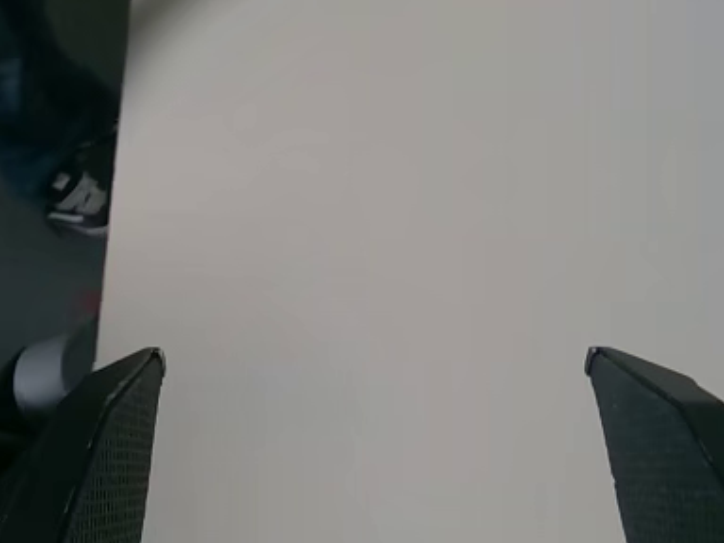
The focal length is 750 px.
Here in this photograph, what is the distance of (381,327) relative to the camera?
0.311 meters

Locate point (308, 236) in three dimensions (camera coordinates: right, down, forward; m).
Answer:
(-0.025, -0.016, 0.350)

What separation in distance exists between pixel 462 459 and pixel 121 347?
168 mm

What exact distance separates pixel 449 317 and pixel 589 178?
0.086 m

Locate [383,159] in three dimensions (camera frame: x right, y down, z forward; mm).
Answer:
(10, -53, 365)

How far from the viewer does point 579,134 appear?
1.109 ft

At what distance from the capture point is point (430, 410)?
28.4 centimetres

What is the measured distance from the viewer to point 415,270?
32.2 cm

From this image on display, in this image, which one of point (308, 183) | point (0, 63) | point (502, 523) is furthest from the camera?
point (0, 63)

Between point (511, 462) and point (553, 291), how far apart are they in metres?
0.072

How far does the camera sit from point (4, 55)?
1.188 meters

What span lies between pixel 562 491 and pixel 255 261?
0.173m

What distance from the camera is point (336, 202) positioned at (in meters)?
0.358

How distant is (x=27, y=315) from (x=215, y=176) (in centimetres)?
117.0

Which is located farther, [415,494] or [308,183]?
[308,183]

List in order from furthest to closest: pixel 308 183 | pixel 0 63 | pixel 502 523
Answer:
pixel 0 63, pixel 308 183, pixel 502 523

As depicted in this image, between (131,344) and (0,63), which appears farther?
(0,63)

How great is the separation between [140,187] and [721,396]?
29.4cm

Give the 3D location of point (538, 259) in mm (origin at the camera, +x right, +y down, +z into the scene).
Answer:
(71, -4, 306)

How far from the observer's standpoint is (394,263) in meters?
0.327

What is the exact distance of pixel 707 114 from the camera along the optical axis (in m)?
0.323

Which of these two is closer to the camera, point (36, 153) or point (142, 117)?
point (142, 117)

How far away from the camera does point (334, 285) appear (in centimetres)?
33.1
